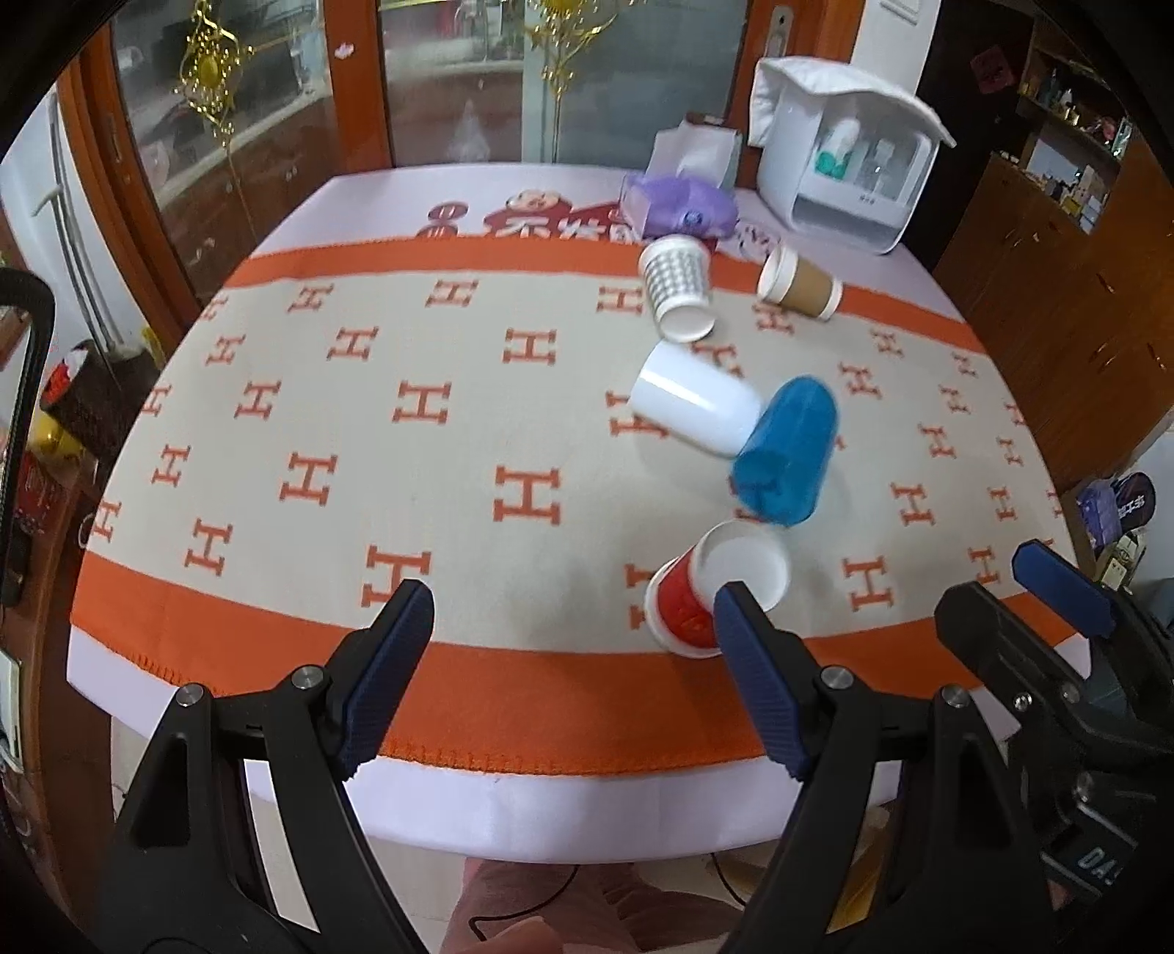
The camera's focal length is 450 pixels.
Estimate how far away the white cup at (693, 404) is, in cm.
35.8
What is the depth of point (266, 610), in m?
0.26
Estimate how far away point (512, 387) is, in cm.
38.9
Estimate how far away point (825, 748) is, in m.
0.06
